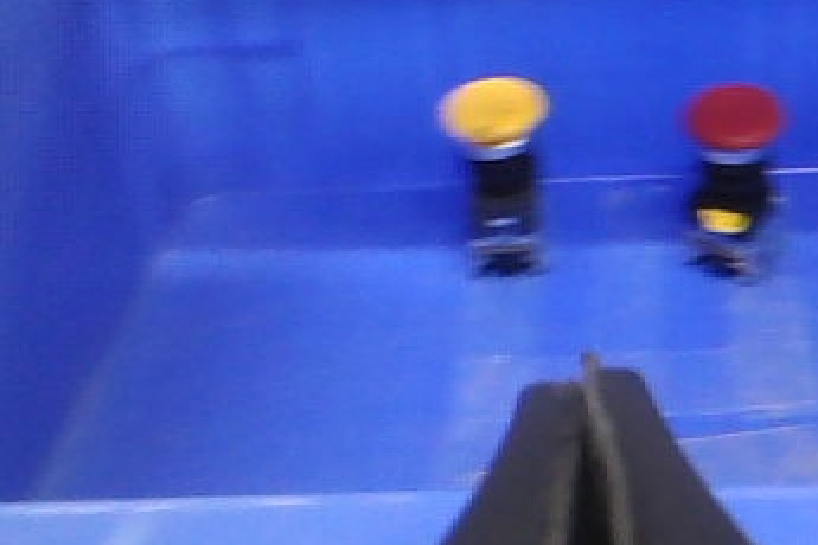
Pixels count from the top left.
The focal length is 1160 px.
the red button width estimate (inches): 1.4
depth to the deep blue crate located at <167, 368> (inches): 18.2
